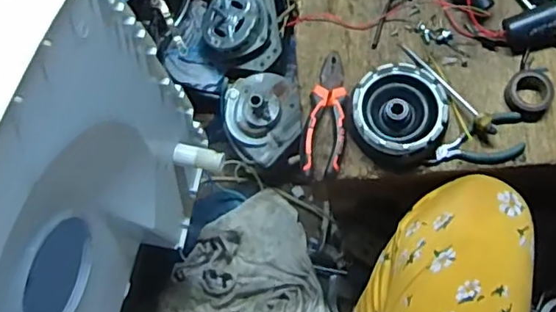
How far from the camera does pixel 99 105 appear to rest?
17.60 inches

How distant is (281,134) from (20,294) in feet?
1.674

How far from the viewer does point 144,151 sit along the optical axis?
54.8 cm

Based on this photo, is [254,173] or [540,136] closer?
[540,136]

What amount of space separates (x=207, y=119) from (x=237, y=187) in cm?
14.3

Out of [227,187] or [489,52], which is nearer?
[489,52]

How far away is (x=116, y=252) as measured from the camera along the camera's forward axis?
59.3 centimetres

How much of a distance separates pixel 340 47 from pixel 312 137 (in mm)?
120

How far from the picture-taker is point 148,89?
528 millimetres

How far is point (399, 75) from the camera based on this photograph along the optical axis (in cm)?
60.3

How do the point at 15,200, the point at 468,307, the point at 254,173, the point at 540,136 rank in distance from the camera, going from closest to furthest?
the point at 15,200, the point at 468,307, the point at 540,136, the point at 254,173

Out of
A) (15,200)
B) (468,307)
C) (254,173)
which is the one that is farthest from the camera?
(254,173)

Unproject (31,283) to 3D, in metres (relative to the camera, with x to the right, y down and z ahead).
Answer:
(-0.181, 0.093, 0.438)

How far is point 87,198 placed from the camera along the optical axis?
0.485 m

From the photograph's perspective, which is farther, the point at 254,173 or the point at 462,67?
the point at 254,173

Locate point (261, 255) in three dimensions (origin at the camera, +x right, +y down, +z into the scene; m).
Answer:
(-0.024, 0.155, 0.890)

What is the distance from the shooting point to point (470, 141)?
60.5 cm

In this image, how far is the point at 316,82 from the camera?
2.106 ft

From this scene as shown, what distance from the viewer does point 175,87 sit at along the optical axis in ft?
1.890

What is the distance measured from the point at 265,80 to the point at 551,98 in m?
0.445

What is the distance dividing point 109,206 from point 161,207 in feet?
0.303

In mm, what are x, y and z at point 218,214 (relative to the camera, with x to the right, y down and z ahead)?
(-95, 94, 925)

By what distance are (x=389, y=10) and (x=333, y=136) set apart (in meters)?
0.176
